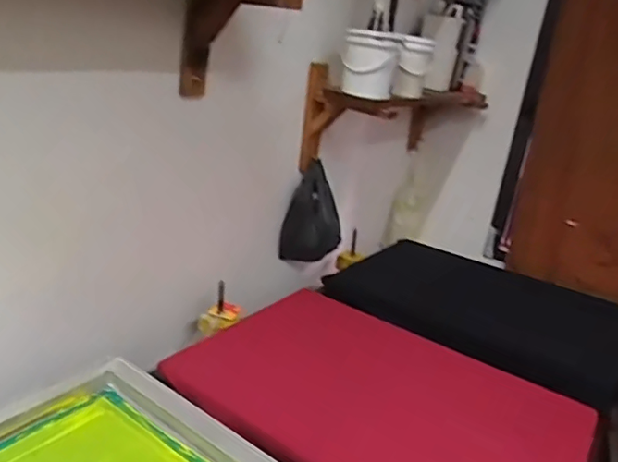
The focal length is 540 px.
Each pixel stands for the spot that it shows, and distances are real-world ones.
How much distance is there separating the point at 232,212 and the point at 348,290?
33.5cm

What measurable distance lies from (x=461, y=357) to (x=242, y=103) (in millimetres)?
630

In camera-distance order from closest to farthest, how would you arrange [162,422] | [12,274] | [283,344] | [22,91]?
[162,422] → [22,91] → [12,274] → [283,344]

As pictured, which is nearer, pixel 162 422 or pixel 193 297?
pixel 162 422

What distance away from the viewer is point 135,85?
95.9 cm

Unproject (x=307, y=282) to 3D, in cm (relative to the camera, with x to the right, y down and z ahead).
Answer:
(-0.4, 13.0, 138.2)

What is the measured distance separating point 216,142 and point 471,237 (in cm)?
100.9

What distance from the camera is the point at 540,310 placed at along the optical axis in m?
1.453

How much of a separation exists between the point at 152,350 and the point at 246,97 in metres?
0.571

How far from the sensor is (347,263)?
146.5 centimetres

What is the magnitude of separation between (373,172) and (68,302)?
1013mm

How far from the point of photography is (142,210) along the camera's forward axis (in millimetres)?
1091

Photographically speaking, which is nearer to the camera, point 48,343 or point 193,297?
point 48,343

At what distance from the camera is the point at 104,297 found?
1.095 meters

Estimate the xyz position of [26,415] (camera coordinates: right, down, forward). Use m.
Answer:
(-0.382, 0.249, 0.735)

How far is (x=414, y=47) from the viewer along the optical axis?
3.857 ft

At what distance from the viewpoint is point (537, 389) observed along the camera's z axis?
3.069 feet

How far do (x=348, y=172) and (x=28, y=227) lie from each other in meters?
0.983

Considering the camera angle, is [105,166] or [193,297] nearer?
[105,166]

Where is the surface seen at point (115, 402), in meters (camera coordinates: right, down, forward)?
(-0.286, 0.253, 0.803)

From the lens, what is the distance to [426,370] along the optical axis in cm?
100.4

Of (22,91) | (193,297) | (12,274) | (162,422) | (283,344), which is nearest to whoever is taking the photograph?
(162,422)

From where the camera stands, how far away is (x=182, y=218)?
3.776ft
